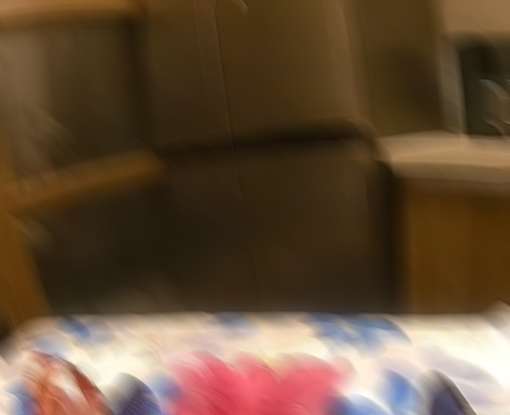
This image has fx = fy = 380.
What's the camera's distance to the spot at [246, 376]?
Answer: 18.5 centimeters
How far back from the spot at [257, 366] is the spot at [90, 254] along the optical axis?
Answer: 95.2 centimeters
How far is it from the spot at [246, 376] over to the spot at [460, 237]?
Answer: 70.2 centimeters
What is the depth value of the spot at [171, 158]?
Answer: 119.4 centimeters
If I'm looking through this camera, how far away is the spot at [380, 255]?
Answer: 80.6 centimeters
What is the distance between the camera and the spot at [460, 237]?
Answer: 73.2 centimeters
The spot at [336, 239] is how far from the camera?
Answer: 80.5 centimeters
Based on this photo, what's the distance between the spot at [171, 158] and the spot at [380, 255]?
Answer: 71.0 centimeters
